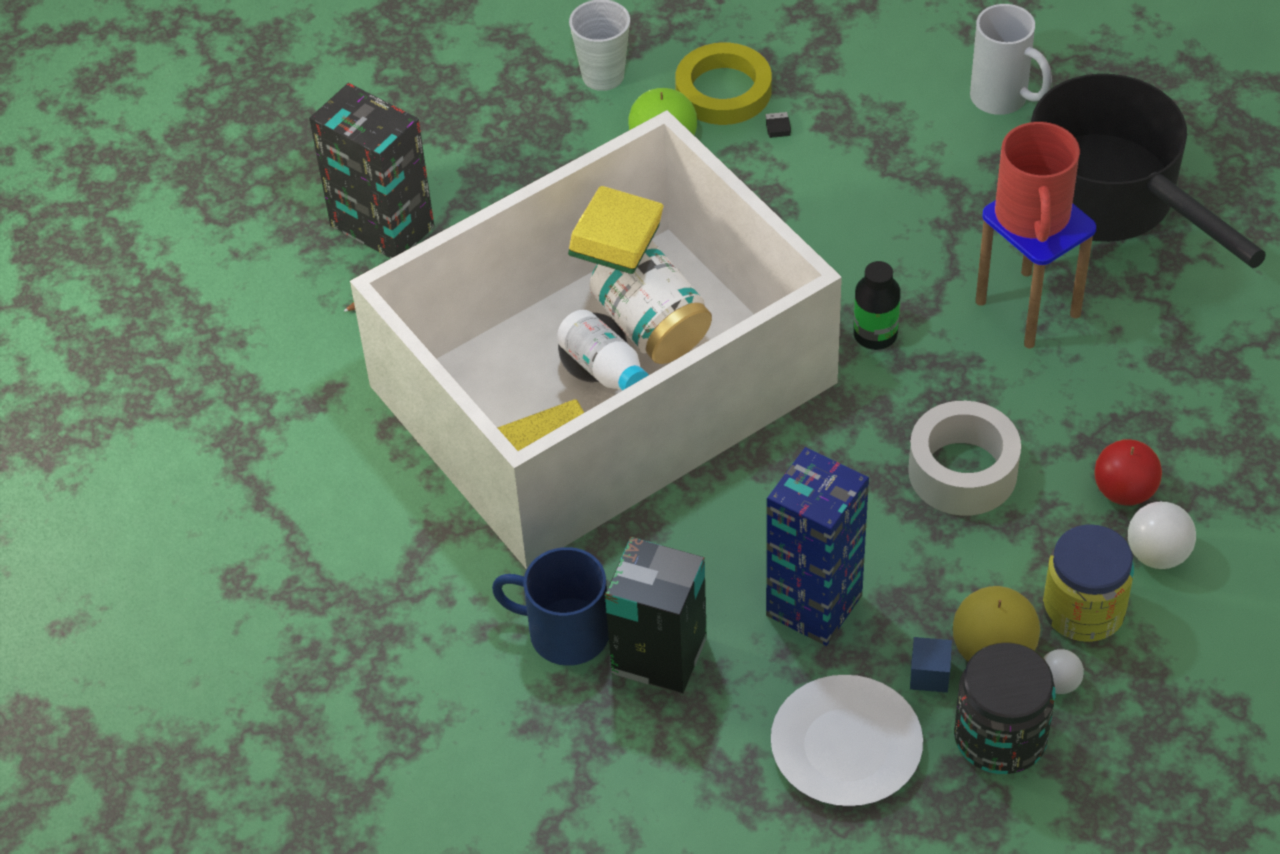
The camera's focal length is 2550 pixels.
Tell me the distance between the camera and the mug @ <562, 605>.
approximately 8.3 ft

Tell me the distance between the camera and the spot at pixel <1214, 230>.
approximately 8.8 ft

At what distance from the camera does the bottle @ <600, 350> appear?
approximately 8.5 ft

